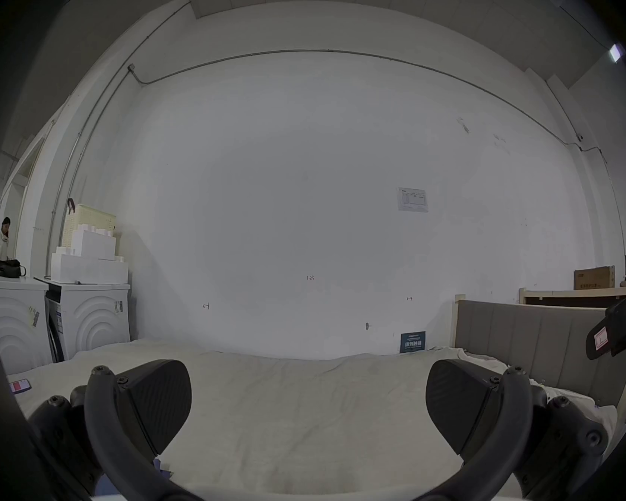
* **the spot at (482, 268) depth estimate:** 1218 mm
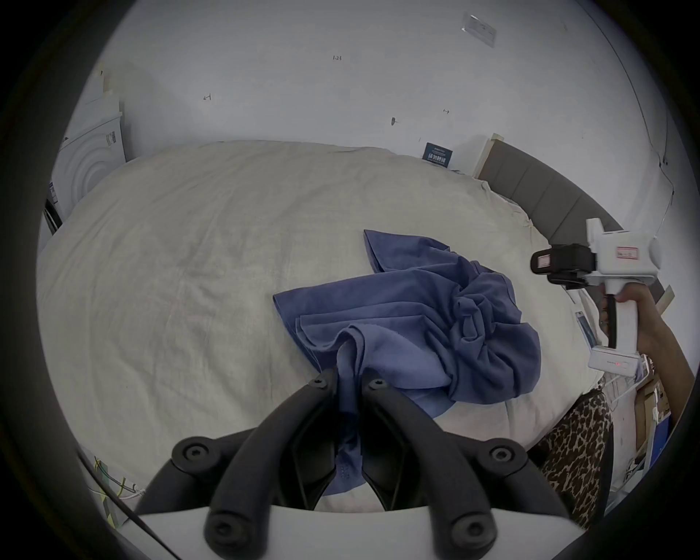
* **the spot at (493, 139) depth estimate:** 816 mm
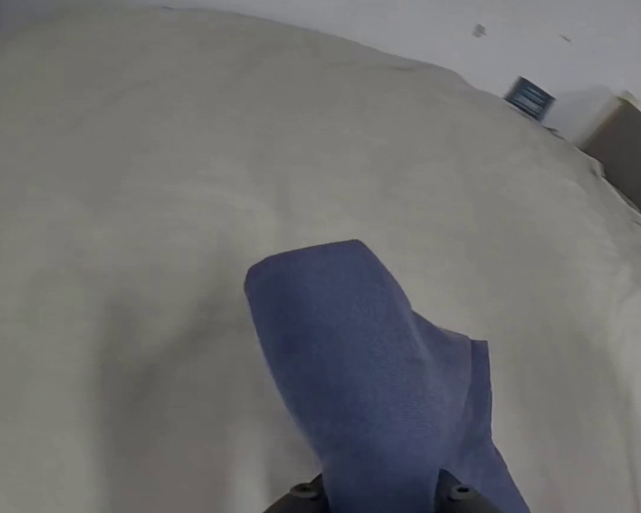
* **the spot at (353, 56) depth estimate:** 694 mm
